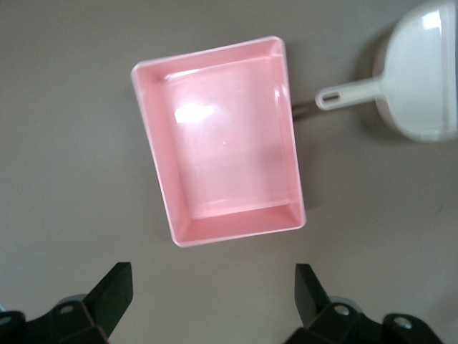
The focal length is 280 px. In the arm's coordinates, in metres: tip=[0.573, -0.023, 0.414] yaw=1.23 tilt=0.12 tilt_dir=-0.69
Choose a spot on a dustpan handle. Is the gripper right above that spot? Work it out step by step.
Dustpan handle: pixel (347, 94)
Going straight down, the gripper lands at: (234, 165)
Offset right in the image ≈ 0.197 m
Offset up in the image ≈ 0.130 m
Image right, in the arm's axes = (cos(yaw), sin(yaw)) = (cos(1.23), sin(1.23)) = (0.334, 0.942)
Image up, in the arm's axes = (-sin(yaw), cos(yaw)) = (-0.942, 0.334)
Move = offset right · image right + offset up · image up = 0.197 · (0.334, 0.942) + 0.130 · (-0.942, 0.334) = (-0.057, 0.229) m
Target = tip + move = (0.573, -0.023) + (-0.057, 0.229) = (0.516, 0.206) m
Distance to move = √((-0.057)² + 0.229²) = 0.236 m
Lined up (within 0.02 m)? 0.236 ≥ 0.02, so no
